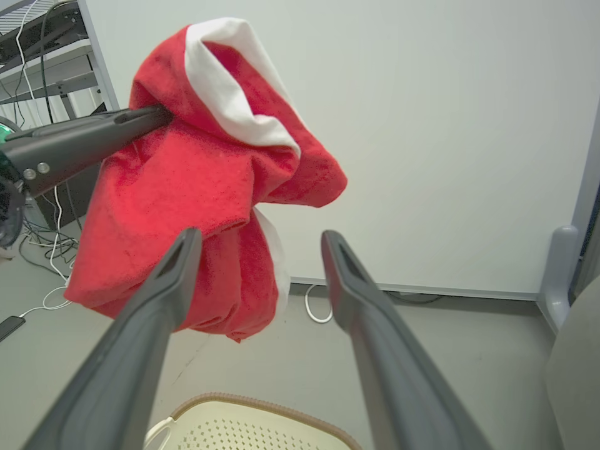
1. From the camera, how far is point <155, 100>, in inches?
Point <155, 100> appears at a camera distance of 5.7 inches.
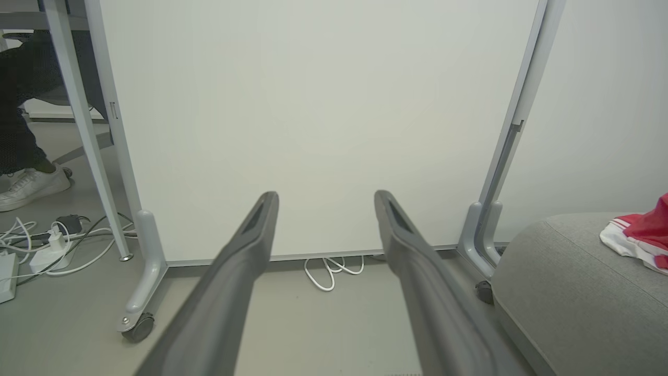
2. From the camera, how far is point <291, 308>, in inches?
Point <291, 308> appears at a camera distance of 27.7 inches.
